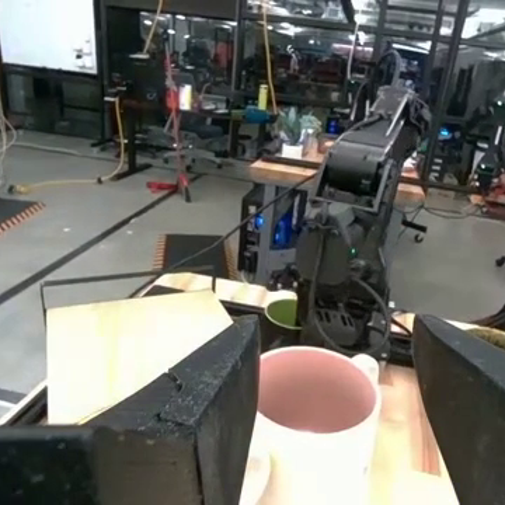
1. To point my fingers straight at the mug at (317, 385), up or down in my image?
down
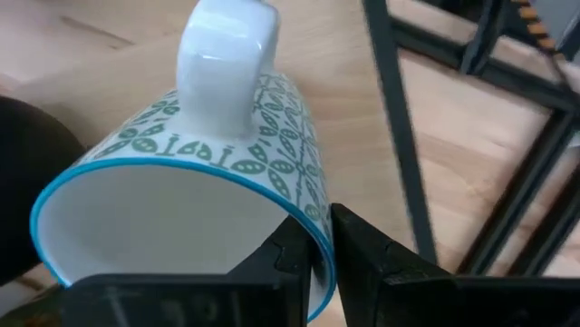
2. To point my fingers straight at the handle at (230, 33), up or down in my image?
up
